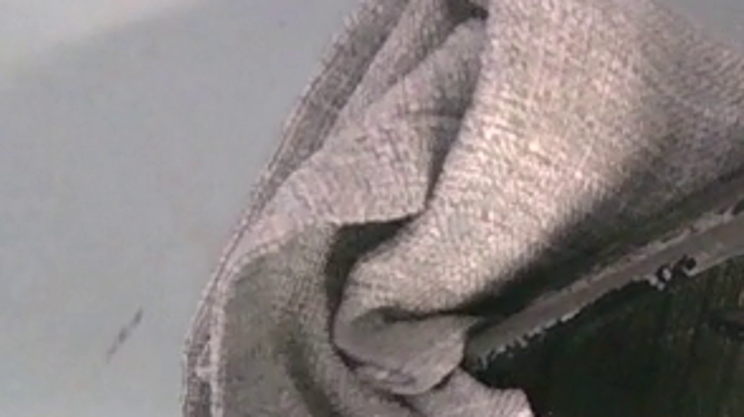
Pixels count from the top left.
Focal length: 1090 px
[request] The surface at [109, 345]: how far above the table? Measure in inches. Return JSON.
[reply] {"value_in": 0.0}
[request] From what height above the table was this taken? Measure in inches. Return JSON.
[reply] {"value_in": 5.7}
